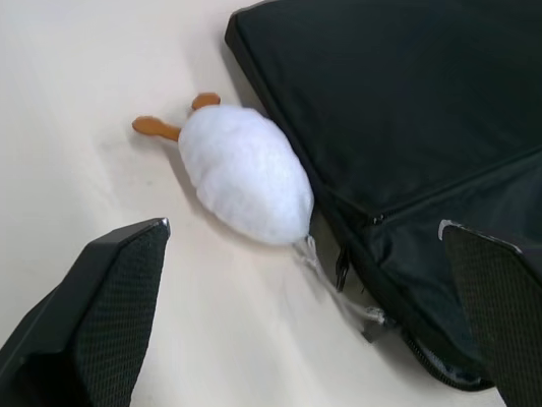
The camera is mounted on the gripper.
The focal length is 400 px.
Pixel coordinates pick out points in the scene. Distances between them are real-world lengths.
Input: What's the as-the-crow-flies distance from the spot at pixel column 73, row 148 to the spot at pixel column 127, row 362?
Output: 20.3 centimeters
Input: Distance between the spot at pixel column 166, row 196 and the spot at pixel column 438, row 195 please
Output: 15.5 centimeters
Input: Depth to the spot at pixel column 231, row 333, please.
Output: 20.0 centimeters
